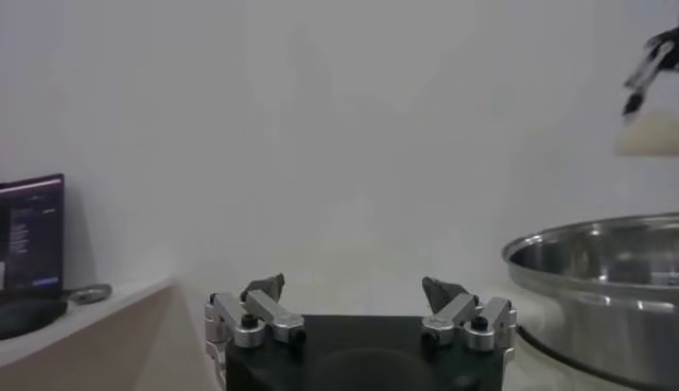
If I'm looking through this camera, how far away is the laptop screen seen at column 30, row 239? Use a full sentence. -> The scene depth at the laptop screen seen at column 30, row 239 is 721 mm.
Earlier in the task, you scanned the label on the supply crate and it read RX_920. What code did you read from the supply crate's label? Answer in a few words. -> RX_920
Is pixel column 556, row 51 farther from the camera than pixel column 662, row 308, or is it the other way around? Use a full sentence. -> From the camera's viewpoint, the farther of pixel column 556, row 51 and pixel column 662, row 308 is pixel column 556, row 51.
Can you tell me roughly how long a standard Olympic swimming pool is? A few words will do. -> 50 metres long
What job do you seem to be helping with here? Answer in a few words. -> Moving a pale item near a metal pot
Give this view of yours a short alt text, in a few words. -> Robot gripper facing a plain wall
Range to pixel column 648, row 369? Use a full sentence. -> Looking through the camera, pixel column 648, row 369 is about 244 mm away.
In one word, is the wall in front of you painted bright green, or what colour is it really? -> White
